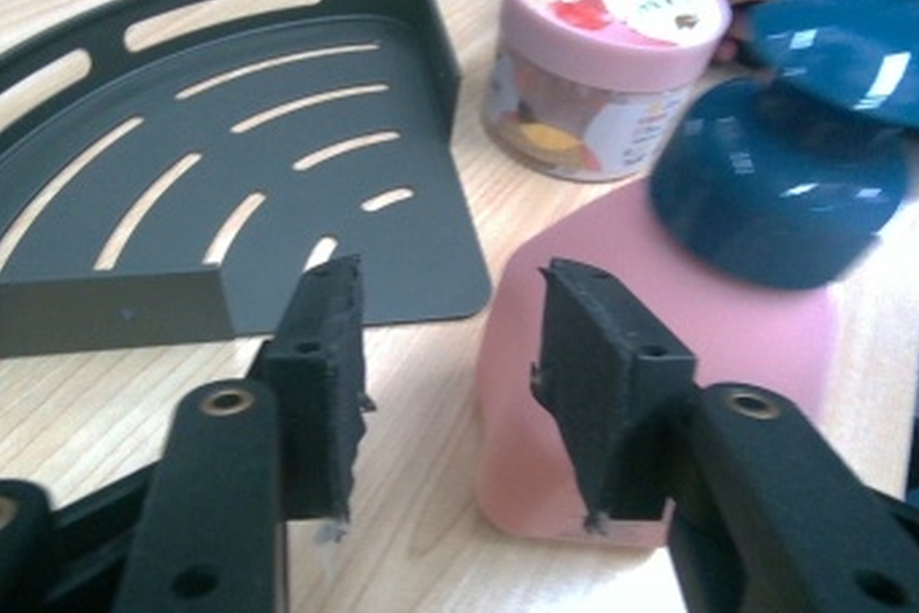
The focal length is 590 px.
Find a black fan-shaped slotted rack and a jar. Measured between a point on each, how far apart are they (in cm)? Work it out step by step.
Black fan-shaped slotted rack: pixel (258, 130), depth ≈ 28.4 cm
Jar: pixel (612, 28), depth ≈ 23.3 cm
Gap in the image plane ≈ 15.6 cm
Depth gap = 28.4 - 23.3 = 5.1 cm
Total distance = sqrt(gap in the image plane^2 + depth gap^2) = sqrt(15.6^2 + 5.1^2) = 16.4 cm
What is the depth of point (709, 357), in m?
0.103
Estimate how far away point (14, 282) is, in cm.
17.3
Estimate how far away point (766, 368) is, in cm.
10.1
